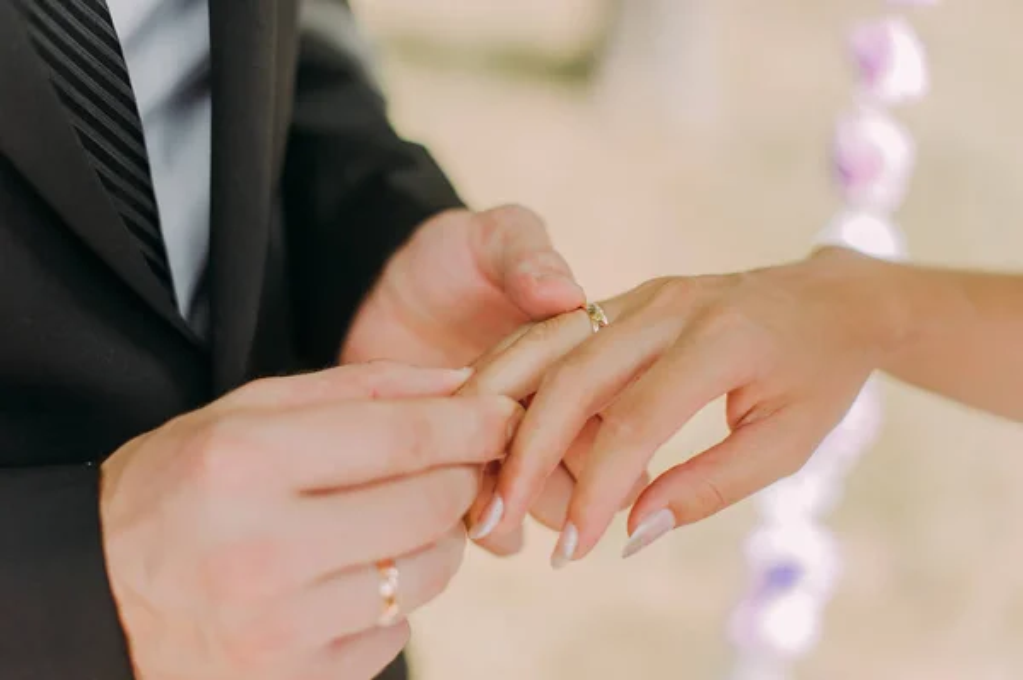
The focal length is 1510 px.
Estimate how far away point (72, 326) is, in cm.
48.9
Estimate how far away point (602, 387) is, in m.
0.549
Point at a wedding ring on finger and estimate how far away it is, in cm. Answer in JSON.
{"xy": [387, 593], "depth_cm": 47.6}
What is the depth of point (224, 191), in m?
0.526
